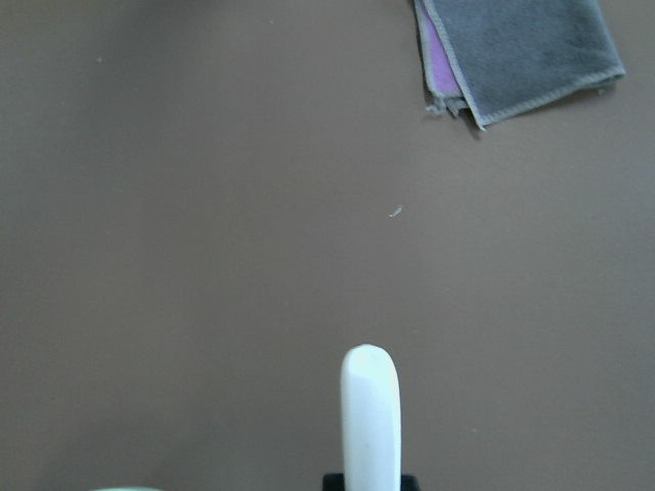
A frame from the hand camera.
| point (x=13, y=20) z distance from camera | 39.9 centimeters |
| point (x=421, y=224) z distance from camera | 32.1 centimeters |
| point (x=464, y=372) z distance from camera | 29.6 centimeters |
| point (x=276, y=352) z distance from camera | 31.1 centimeters |
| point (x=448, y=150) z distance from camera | 33.1 centimeters |
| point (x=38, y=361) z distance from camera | 32.7 centimeters |
